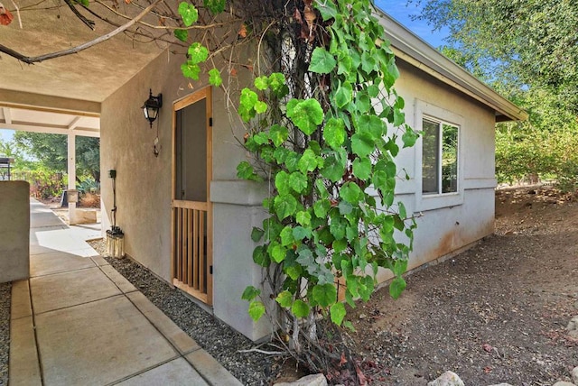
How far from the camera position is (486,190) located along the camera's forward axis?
19.8 feet

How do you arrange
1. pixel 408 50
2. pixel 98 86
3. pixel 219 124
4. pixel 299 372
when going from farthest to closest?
1. pixel 98 86
2. pixel 408 50
3. pixel 219 124
4. pixel 299 372

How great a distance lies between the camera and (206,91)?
2.86 metres

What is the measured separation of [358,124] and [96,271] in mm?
4161

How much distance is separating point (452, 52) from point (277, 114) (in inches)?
457

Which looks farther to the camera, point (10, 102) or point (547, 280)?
point (10, 102)

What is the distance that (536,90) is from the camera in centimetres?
816

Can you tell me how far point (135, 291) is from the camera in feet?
11.3

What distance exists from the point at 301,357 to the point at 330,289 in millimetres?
629

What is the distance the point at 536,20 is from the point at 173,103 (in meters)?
7.37

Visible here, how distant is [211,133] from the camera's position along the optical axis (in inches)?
110

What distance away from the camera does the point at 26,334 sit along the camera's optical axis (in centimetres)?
250

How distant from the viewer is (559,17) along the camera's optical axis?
5.96 meters

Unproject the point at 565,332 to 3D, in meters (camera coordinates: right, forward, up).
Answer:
(2.26, 2.48, -1.14)

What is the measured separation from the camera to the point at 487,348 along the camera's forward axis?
2326mm

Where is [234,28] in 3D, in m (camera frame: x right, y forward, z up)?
(-0.43, 2.38, 1.29)

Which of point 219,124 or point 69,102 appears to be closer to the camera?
point 219,124

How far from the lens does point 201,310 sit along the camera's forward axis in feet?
9.82

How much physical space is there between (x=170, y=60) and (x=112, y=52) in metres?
0.74

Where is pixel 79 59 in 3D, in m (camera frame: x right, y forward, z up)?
(-2.60, 3.76, 1.65)

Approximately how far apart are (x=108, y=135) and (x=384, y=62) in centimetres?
524

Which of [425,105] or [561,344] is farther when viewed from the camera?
[425,105]

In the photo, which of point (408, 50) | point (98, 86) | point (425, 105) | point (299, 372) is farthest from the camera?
point (98, 86)
